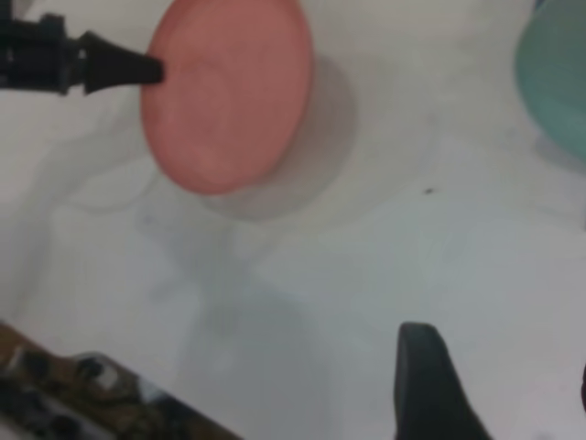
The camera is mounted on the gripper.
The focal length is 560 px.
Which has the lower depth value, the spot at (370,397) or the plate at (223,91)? the spot at (370,397)
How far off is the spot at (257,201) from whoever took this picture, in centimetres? about 51.6 cm
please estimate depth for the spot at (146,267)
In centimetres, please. about 54.4 cm
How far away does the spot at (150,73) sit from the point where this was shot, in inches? about 19.6 in
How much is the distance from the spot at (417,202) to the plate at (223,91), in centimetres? about 19.2 cm
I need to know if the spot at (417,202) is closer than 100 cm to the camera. yes
